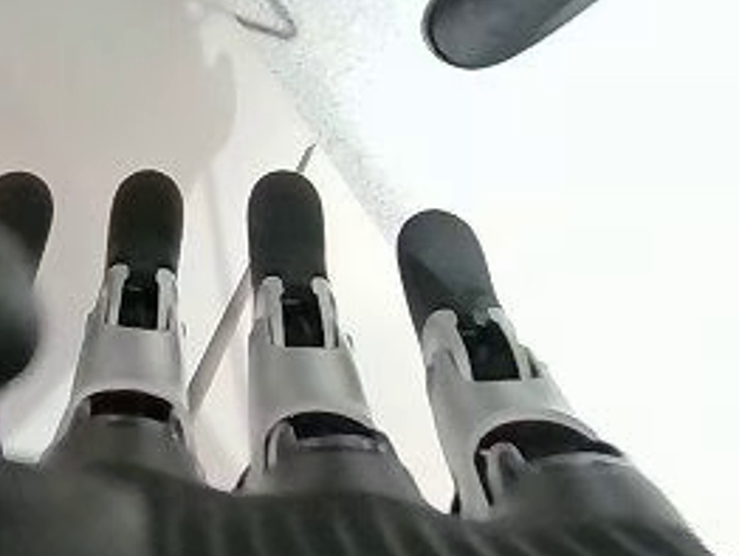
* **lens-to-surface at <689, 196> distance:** 61cm
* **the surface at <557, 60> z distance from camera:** 59cm
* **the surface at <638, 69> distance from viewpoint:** 59cm
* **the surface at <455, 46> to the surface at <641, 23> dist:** 12cm
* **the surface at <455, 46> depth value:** 55cm
